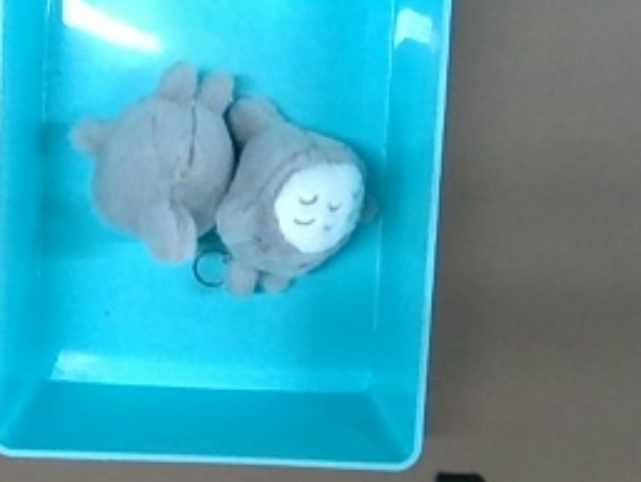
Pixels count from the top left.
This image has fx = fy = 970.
> Determine the distance from the surface at (125, 6) to the blue container at (31, 178).
124 millimeters.
> Where along the depth axis is the blue container at (31, 178), counting from the camera?
576 millimeters.
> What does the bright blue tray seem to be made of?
It seems to be made of shiny plastic.
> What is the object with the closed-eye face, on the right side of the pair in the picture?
A grey plush toy
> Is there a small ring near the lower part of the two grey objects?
Yes, a dark ring
